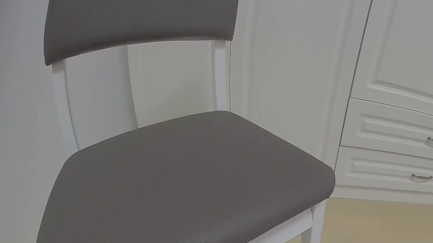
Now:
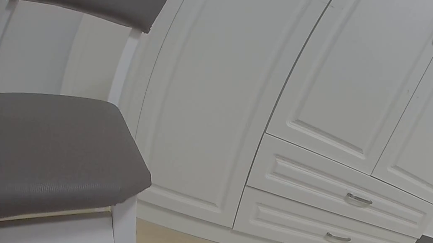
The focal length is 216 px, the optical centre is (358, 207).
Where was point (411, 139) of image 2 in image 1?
out of view
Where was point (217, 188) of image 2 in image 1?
[315, 152]
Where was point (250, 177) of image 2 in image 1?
[343, 138]
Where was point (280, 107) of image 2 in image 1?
[359, 72]
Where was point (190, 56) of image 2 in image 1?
[263, 45]
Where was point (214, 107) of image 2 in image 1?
[299, 85]
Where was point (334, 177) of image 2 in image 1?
[415, 125]
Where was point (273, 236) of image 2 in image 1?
[366, 183]
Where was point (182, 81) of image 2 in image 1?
[262, 68]
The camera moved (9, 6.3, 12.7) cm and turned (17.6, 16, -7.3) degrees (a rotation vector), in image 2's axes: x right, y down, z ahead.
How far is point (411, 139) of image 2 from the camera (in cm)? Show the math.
Match in image 1: out of view, so can't triangulate
Depth by eye ~ 78.8 cm
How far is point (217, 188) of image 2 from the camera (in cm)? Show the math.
Match in image 1: (315, 152)
Lens distortion: too large to triangulate
Depth by eye ~ 63.1 cm
